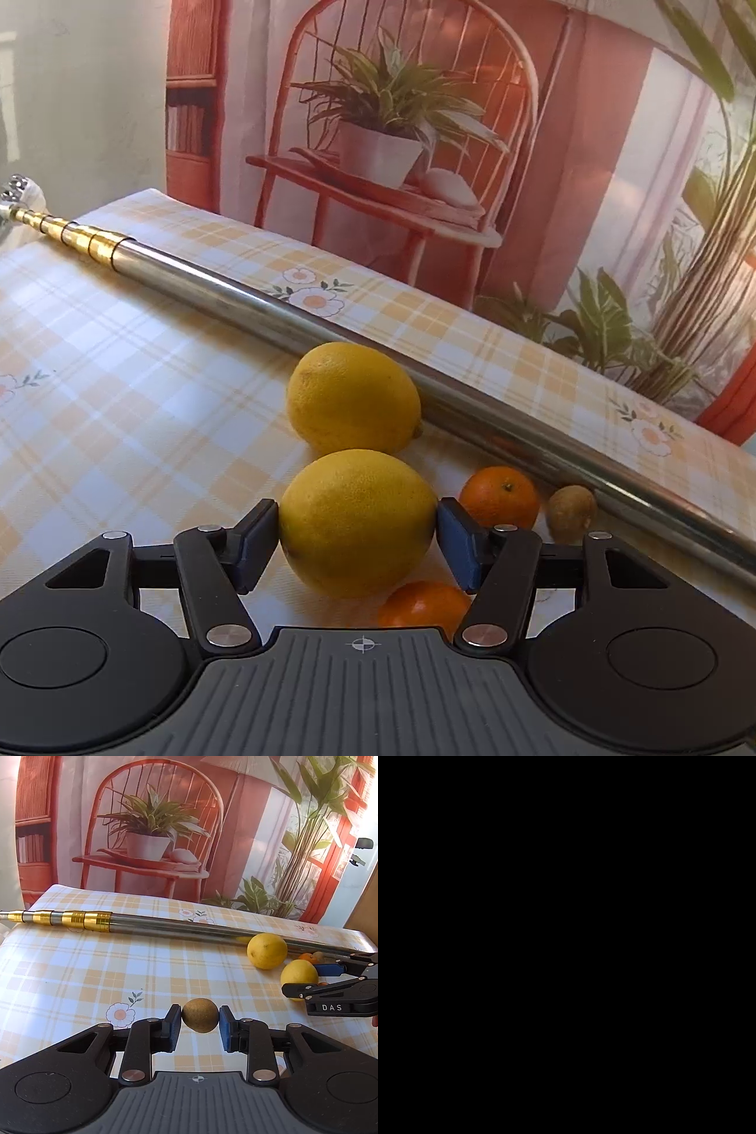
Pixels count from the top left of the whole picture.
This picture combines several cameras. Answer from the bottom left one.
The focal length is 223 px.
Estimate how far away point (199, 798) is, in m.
0.530
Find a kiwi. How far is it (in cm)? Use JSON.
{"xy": [200, 1015], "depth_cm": 13.0}
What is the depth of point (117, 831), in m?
0.579
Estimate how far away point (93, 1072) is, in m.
0.057
